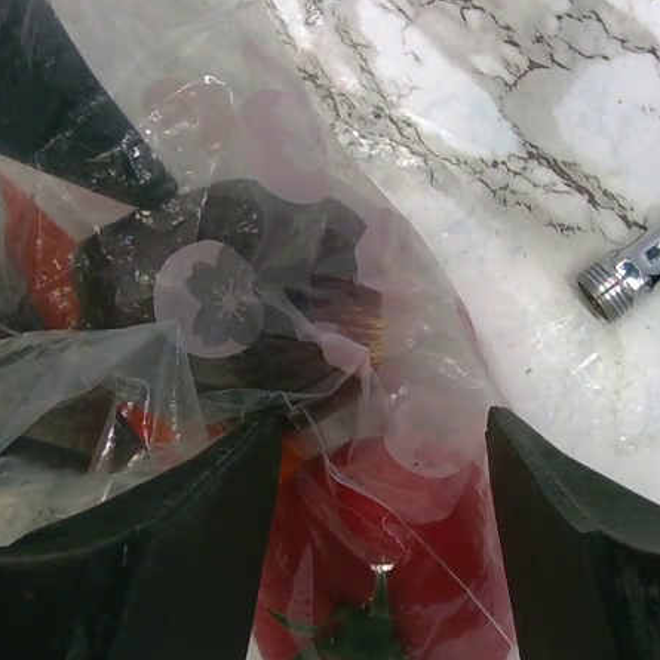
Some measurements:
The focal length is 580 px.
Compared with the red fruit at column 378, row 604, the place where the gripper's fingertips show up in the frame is higher.
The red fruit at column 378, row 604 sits 1.7 in from the gripper's fingertips.
